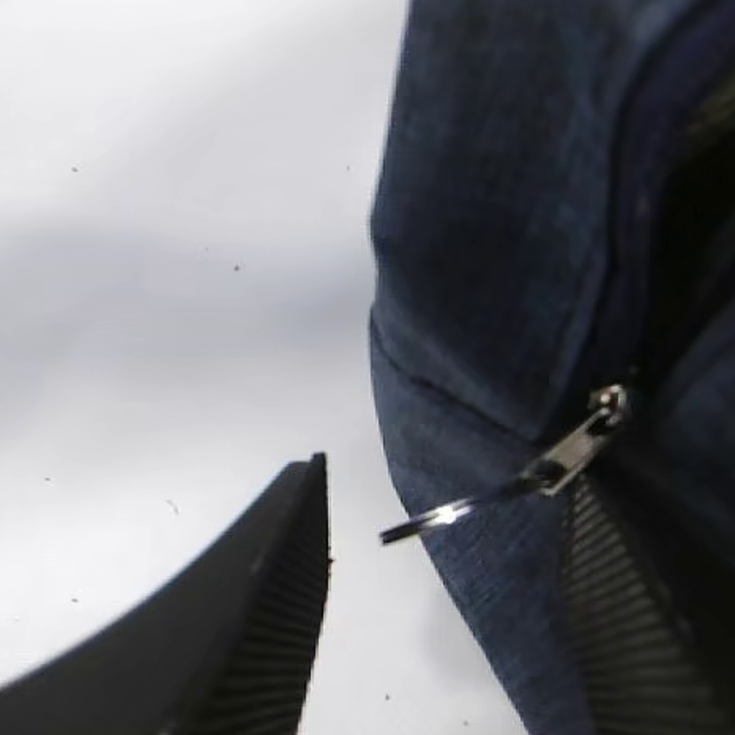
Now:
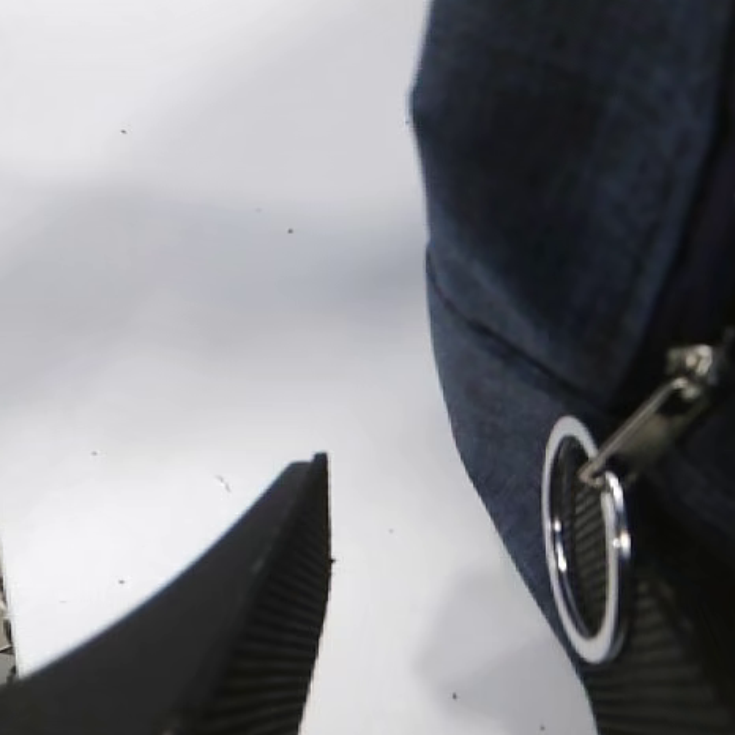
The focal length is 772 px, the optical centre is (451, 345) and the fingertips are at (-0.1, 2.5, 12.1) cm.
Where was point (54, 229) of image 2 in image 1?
[7, 263]
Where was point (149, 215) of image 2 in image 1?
[101, 250]
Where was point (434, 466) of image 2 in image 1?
[371, 486]
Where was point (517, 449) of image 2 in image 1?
[446, 477]
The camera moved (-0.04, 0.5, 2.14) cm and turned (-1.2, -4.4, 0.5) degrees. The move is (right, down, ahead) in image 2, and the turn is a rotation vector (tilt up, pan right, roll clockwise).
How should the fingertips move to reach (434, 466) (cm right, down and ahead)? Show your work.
Match in image 1: (371, 486)
Lens distortion: small
Corrected for the turn = (371, 486) rotated by (1.2, 4.4, -0.5) degrees = (432, 469)
Disparity in y = 469 - 466 = 3 px, too small to triangulate
Depth: about 21.6 cm
Right of the camera = (x - centre x) * depth / focal length = (434 - 451) * 21.6 / 772 = -0.5 cm
Down from the camera = (y - centre y) * depth / focal length = (466 - 345) * 21.6 / 772 = 3.4 cm
From the fingertips = (right, down, depth) - fingertips = (-0.5, 3.4, 21.6) - (-0.1, 2.5, 12.1) = (-0.4, 0.9, 9.5) cm
Between the fingers? no
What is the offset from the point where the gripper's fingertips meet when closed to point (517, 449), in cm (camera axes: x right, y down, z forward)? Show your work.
Match in image 1: (446, 477)
Lens distortion: small
Corrected for the turn = (446, 477) rotated by (1.2, 4.4, -0.5) degrees = (506, 460)
Disparity in x = 506 - 517 = -11 px
Pixels from centre = 506 - 451 = 55 px
Depth = (focal length * move right - pixels from centre * move ahead) / disparity = (772 * (-0.04) - 55 * 2.14) / (-11) = (-30.88 - 117.7) / (-11) = -148.58 / (-11) = 13.5 cm
Right of the camera = (x - centre x) * depth / focal length = (517 - 451) * 13.5 / 772 = 1.2 cm
Down from the camera = (y - centre y) * depth / focal length = (449 - 345) * 13.5 / 772 = 1.8 cm
From the fingertips = (right, down, depth) - fingertips = (1.2, 1.8, 13.5) - (-0.1, 2.5, 12.1) = (1.3, -0.7, 1.4) cm
Between the fingers? no
